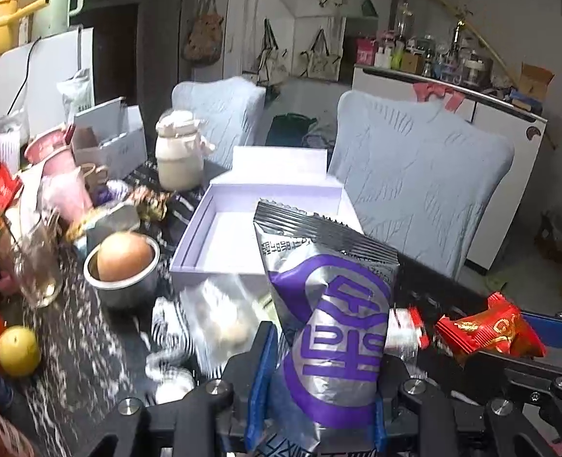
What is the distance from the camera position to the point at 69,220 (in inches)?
15.87

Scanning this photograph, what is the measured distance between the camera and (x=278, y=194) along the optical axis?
1.591 feet

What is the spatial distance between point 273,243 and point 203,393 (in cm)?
5.4

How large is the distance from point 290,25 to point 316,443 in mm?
2564

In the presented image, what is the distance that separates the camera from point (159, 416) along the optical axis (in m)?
0.067

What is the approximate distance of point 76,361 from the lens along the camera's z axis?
243 millimetres

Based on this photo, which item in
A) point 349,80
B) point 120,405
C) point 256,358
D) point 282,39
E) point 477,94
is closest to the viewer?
point 120,405

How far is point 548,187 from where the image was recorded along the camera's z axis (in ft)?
5.423

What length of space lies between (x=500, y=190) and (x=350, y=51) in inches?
74.36

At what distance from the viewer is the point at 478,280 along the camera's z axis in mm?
1428

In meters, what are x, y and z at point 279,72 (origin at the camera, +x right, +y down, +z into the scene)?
(-0.036, -1.213, 2.089)

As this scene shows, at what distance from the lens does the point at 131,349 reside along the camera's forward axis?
0.269m

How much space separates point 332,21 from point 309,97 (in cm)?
84.4

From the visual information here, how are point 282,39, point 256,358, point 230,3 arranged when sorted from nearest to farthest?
1. point 256,358
2. point 230,3
3. point 282,39

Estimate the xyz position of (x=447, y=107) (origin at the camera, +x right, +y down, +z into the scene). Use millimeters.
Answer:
(834, -649, 1266)

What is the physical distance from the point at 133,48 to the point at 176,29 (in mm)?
849

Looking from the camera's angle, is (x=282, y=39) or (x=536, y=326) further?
(x=282, y=39)

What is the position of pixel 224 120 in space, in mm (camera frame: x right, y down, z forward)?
(-156, -291, 758)

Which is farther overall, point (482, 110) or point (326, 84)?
point (326, 84)

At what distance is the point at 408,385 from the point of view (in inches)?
2.80

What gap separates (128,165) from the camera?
2.186 feet

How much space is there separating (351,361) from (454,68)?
1.906m

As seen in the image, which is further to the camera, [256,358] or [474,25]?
[474,25]
